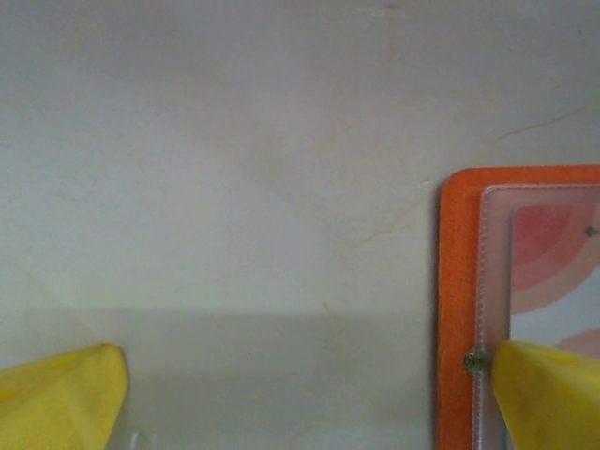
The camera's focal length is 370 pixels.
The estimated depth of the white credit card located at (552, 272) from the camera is 10.2 cm.
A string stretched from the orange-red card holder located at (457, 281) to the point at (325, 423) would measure 5.3 cm.
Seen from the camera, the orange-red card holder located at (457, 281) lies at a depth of 9.9 cm.
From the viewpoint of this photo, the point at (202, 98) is 9.1 cm away.
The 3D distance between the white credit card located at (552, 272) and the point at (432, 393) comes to 4.8 cm.
